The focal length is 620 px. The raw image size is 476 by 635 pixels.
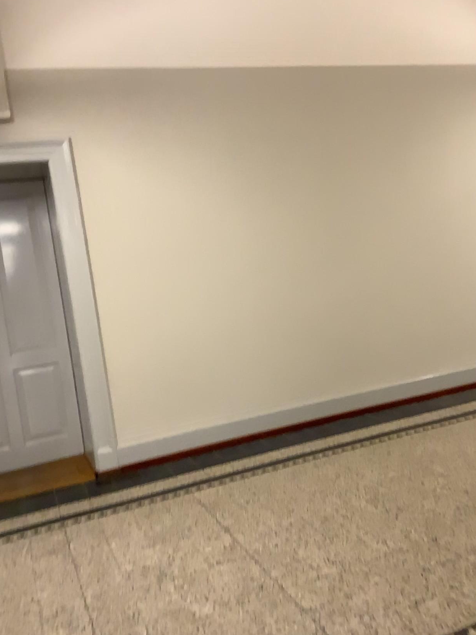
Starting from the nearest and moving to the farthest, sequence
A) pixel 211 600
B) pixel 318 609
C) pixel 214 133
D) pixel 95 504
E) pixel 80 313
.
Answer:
pixel 318 609 < pixel 211 600 < pixel 95 504 < pixel 80 313 < pixel 214 133

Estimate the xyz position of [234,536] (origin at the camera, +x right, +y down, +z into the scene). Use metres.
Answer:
(-0.02, 1.17, 3.35)

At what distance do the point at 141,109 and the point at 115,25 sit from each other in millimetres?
632

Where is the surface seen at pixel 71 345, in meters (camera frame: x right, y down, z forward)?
(-1.23, 0.20, 4.62)

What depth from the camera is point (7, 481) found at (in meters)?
4.61

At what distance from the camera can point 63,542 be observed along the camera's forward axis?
3.55 meters

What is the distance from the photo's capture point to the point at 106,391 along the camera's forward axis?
15.3 feet

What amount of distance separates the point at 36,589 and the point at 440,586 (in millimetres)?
1877

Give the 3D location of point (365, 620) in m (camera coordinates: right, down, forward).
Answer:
(0.49, 1.18, 2.43)

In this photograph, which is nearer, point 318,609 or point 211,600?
point 318,609

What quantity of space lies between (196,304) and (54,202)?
51.2 inches

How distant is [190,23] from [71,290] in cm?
223

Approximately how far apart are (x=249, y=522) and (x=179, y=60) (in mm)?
3417

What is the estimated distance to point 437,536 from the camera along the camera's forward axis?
9.97 feet

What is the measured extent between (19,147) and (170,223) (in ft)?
3.92

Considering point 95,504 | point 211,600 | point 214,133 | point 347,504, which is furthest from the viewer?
point 214,133

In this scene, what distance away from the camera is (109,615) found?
2.71 metres

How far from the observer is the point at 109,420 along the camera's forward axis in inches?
184

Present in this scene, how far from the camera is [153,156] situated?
15.6ft

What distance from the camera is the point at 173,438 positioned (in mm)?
4847

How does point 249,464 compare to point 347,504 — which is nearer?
point 347,504

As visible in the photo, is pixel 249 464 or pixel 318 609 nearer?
pixel 318 609

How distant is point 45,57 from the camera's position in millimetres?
4450
